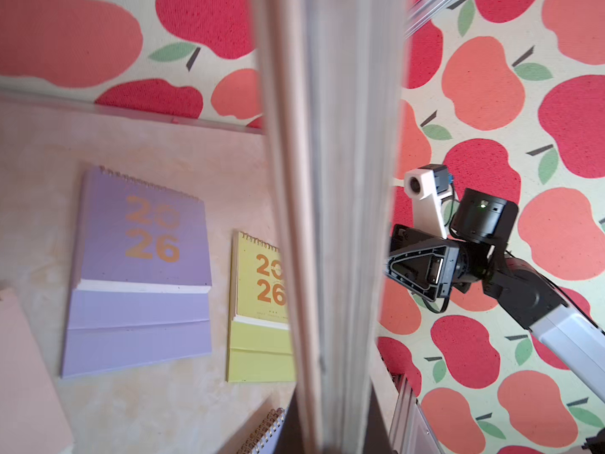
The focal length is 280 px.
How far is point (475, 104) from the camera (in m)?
0.62
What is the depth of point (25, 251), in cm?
26.8
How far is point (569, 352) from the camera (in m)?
0.32
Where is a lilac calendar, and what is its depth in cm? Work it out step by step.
Pixel: (140, 263)
Edges: (136, 365), (152, 184)
Apparent size = √((152 − 136)² + (365 − 184)²) = 182 px
Physical size ≈ 21.8 cm
Depth = focal length × physical size / apparent size = 280 × 21.8 / 182 = 33.5 cm
